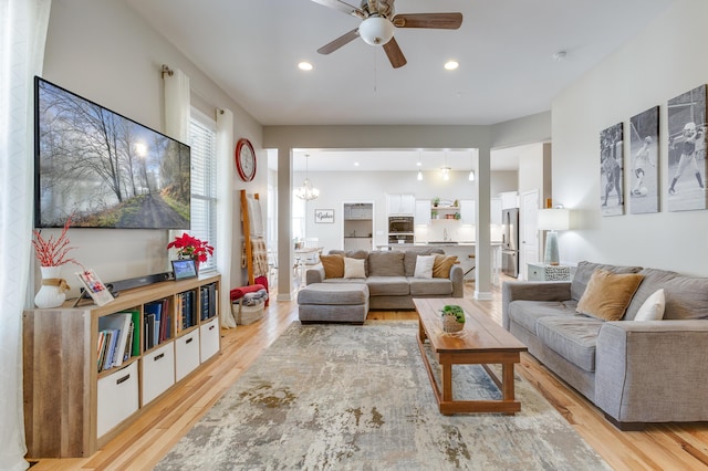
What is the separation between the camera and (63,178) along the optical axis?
2008 mm

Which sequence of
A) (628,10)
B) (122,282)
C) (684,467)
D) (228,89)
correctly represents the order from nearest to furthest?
(684,467) < (122,282) < (628,10) < (228,89)

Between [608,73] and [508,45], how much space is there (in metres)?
1.18

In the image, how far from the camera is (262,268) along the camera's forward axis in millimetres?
5348

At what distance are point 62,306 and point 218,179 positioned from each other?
2535 mm

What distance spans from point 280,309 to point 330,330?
1.46 meters

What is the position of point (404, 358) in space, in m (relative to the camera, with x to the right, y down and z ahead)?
(0.47, 1.15, 3.19)

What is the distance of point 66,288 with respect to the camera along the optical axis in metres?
1.94

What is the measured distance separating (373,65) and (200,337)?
10.7 ft

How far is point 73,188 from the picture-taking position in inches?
81.7

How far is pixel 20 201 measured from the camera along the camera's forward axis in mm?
1746

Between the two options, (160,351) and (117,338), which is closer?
(117,338)

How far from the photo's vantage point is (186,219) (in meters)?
3.29

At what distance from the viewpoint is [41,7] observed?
6.02ft

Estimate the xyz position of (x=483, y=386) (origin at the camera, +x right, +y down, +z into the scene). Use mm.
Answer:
(989, 1149, 2605)

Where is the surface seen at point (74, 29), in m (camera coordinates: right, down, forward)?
(-1.82, -1.34, 2.23)

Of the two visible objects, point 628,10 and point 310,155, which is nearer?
point 628,10

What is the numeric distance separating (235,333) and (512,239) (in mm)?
7212

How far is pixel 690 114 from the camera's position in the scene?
2.58 m

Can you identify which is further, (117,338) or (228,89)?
(228,89)

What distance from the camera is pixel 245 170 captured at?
5.02m

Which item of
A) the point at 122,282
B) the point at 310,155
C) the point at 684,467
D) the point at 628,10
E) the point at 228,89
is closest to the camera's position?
the point at 684,467

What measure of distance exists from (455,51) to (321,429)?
11.6 ft
